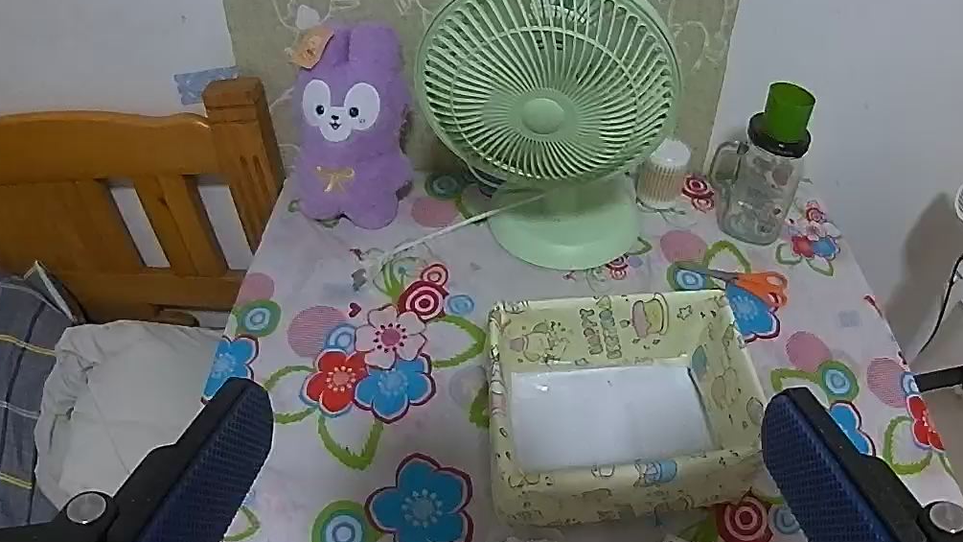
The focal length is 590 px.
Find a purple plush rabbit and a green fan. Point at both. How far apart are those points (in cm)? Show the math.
Purple plush rabbit: pixel (355, 95), depth: about 60.4 cm
Green fan: pixel (546, 69), depth: about 42.7 cm
Difference across the image: about 19.5 cm
Depth difference = 60.4 - 42.7 = 17.7 cm
Distance = sqrt(difference across the image^2 + depth difference^2) = sqrt(19.5^2 + 17.7^2) = 26.3 cm
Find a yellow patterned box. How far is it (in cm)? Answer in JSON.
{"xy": [600, 333], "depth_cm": 48.0}
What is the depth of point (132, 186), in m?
0.73
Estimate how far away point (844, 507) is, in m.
0.07
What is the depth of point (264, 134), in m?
0.68
